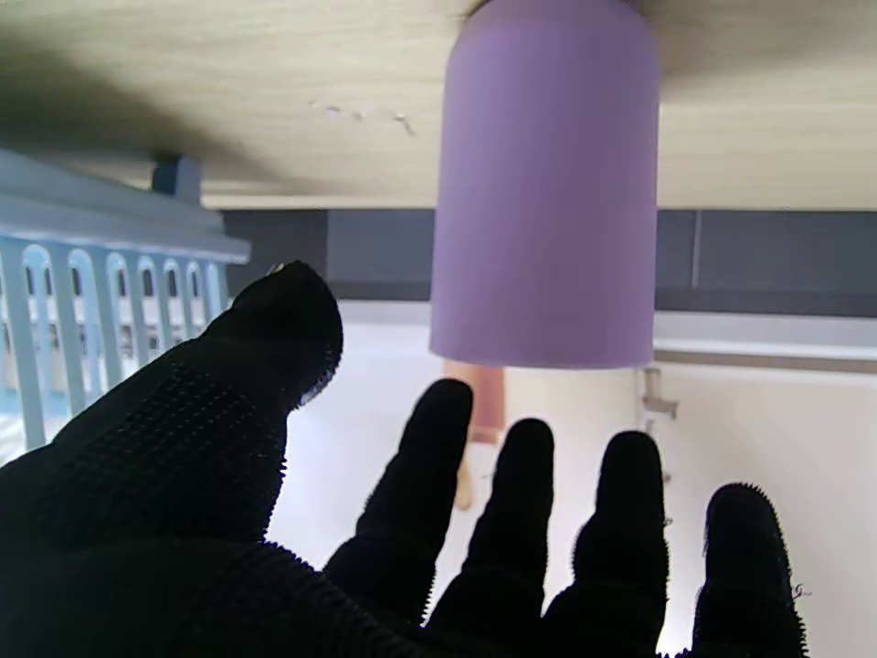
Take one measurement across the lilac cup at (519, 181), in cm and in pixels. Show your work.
Actual span ≈ 5.9 cm
Edges: (439, 180), (655, 185)
Apparent span = sqrt((655 - 439)^2 + (185 - 180)^2) = 216 px
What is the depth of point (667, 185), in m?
0.357
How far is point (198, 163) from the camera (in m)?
0.333
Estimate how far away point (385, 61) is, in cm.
18.3
